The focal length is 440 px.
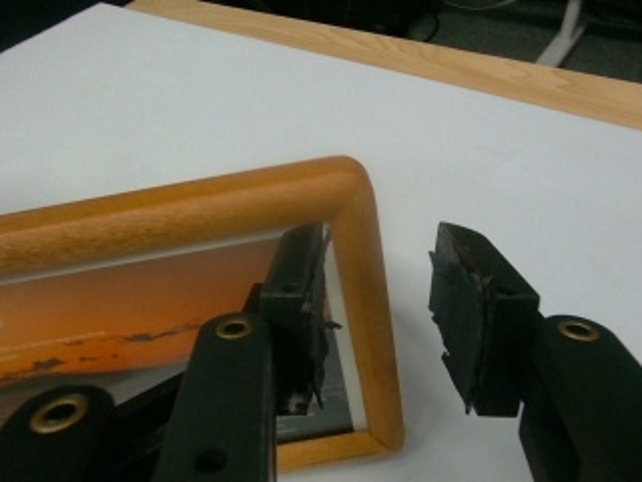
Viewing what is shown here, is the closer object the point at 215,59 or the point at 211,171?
the point at 211,171

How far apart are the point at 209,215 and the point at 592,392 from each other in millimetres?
86

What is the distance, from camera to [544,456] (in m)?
0.065

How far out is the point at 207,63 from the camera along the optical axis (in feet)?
1.399

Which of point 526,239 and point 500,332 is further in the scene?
point 526,239

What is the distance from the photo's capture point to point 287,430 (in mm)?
167

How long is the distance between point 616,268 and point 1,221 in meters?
0.261

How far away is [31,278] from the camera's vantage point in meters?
0.133

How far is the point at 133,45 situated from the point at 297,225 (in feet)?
1.526

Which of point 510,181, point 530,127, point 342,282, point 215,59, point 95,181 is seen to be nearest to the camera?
point 342,282

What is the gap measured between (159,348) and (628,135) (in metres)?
0.308

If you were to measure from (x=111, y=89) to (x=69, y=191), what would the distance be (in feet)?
0.465

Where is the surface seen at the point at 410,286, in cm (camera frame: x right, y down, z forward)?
(4.8, 2.4, 23.1)

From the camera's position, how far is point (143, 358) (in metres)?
0.142

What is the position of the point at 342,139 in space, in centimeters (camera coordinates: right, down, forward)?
(1.6, -7.4, 31.8)

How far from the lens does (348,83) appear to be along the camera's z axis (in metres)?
0.366

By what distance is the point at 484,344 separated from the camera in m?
0.074

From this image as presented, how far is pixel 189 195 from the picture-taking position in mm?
110

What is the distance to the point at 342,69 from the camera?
1.259 feet

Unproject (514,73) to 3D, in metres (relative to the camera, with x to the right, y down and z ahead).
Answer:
(0.171, -0.148, 0.376)

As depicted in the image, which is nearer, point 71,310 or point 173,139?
point 71,310

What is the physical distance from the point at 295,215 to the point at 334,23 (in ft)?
5.350

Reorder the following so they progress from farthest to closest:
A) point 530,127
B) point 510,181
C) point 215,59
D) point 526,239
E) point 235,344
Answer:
point 215,59
point 530,127
point 510,181
point 526,239
point 235,344
